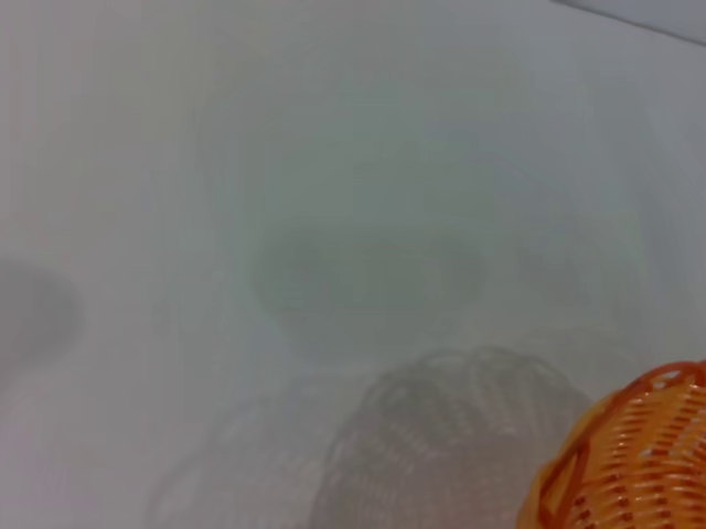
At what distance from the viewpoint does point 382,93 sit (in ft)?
1.04

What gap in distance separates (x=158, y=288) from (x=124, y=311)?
0.01 meters

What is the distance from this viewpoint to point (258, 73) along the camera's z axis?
278 millimetres

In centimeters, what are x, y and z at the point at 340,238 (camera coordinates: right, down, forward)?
(-0.2, -1.2, 27.1)

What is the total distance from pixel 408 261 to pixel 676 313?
19.4cm

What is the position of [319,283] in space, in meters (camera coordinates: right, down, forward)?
(-0.010, 0.006, 0.257)

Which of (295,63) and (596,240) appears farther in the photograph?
(596,240)

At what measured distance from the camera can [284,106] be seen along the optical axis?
0.28m

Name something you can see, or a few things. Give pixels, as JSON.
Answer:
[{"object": "basket", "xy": [634, 463]}]

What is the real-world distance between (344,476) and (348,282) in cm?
7.4

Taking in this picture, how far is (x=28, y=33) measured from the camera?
226mm

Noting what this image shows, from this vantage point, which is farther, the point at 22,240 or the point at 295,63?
the point at 295,63

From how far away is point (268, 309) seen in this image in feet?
0.79

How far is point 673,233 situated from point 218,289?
31.1cm

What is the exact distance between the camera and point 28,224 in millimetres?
204

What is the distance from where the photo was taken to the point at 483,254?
31.6cm

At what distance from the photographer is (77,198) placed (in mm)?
216

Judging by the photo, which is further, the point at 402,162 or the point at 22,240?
the point at 402,162
